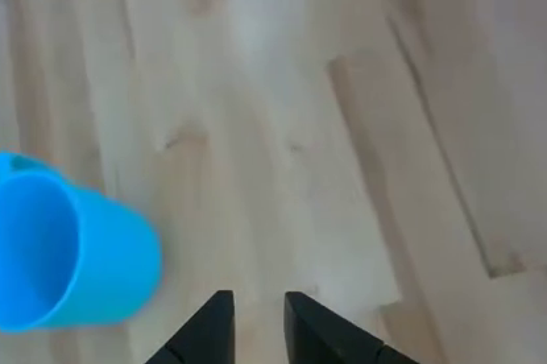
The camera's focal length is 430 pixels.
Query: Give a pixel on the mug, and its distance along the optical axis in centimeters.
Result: [59, 259], 29 cm
